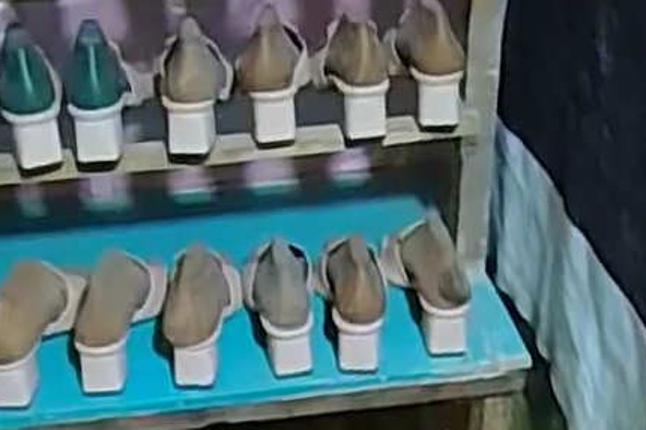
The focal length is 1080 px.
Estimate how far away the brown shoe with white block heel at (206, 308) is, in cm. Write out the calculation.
Endpoints: (218, 252), (174, 383)
Actual size ≈ 16.9 cm
Apparent size = √((218 − 174)² + (383 − 252)²) = 138 px
Depth = focal length × actual size ÷ apparent size = 1080 × 16.9 ÷ 138 = 132.3 cm
